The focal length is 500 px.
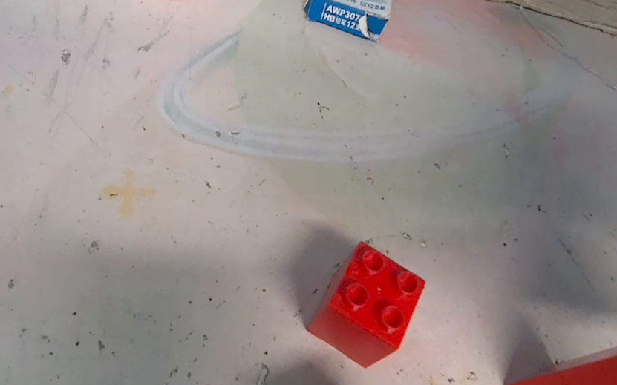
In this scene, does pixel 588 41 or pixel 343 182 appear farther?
pixel 588 41

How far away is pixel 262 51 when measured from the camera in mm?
299

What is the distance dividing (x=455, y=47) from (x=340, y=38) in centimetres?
7.8

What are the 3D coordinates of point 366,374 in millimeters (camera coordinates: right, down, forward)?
(26, 80, 230)

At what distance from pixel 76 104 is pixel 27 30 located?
0.055m

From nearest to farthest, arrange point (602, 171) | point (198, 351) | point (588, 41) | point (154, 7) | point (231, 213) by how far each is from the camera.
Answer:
point (198, 351)
point (231, 213)
point (154, 7)
point (602, 171)
point (588, 41)

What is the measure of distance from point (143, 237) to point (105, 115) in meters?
0.069

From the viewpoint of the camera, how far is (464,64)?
13.08 inches

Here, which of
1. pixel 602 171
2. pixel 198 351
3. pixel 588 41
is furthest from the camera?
pixel 588 41

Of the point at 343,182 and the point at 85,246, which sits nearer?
the point at 85,246

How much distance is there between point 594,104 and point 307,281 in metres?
0.230

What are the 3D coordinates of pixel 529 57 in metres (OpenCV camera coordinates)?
(0.144, -0.082, 0.348)

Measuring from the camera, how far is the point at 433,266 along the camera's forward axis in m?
0.262

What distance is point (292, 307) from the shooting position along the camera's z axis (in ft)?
0.774

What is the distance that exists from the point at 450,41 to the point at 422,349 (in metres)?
0.192

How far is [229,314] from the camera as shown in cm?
22.7

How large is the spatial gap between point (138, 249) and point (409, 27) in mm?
218

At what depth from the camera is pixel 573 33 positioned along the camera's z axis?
0.369 metres

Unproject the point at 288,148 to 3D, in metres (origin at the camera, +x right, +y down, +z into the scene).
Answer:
(-0.013, -0.021, 0.273)

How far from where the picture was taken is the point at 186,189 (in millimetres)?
249

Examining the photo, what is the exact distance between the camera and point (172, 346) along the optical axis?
21.5 centimetres

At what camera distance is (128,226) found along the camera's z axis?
0.234 meters

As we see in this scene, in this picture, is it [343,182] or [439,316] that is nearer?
[439,316]
